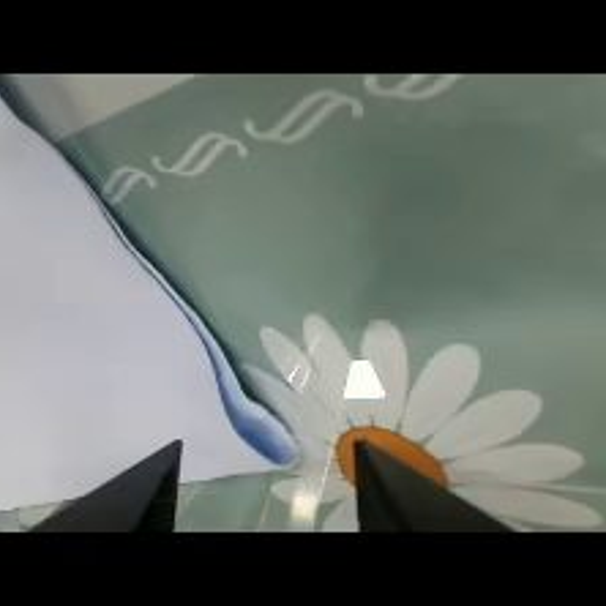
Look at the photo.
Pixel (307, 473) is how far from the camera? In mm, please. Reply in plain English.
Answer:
Seen from the camera, pixel (307, 473) lies at a depth of 225 millimeters.
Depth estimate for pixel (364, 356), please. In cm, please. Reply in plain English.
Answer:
The z-distance from the camera to pixel (364, 356) is 18.0 centimeters.
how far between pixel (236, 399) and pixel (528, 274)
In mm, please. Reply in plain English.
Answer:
A string stretched from pixel (236, 399) to pixel (528, 274) would measure 112 millimeters.
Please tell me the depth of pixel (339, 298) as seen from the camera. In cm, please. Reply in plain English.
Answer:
Pixel (339, 298) appears at a camera distance of 17.4 centimeters.
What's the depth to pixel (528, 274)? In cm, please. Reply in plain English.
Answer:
Pixel (528, 274) has a depth from the camera of 14.4 centimeters.
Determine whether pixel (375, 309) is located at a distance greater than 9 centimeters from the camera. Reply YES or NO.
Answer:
YES
